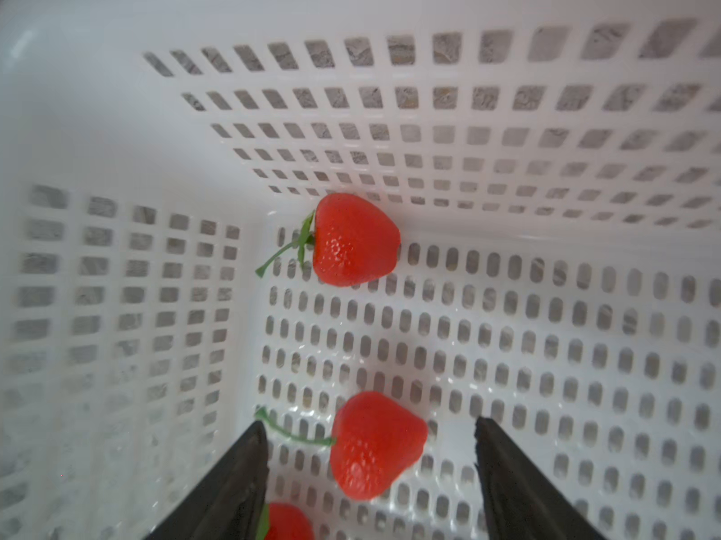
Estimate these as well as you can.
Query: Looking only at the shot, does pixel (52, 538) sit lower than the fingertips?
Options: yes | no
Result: yes
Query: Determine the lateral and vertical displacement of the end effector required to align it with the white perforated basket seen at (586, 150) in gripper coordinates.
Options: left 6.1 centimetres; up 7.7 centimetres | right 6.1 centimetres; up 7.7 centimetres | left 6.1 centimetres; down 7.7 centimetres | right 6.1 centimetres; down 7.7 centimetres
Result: right 6.1 centimetres; up 7.7 centimetres
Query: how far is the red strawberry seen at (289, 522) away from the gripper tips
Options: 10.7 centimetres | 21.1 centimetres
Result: 10.7 centimetres
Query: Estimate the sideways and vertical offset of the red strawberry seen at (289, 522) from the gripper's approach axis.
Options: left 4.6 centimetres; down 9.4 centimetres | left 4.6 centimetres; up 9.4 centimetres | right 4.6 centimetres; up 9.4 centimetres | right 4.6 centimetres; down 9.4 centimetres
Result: left 4.6 centimetres; down 9.4 centimetres
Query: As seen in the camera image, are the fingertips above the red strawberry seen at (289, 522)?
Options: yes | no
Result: yes
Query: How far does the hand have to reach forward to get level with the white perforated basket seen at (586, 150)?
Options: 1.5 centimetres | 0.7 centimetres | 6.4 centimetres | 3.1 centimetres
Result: 3.1 centimetres
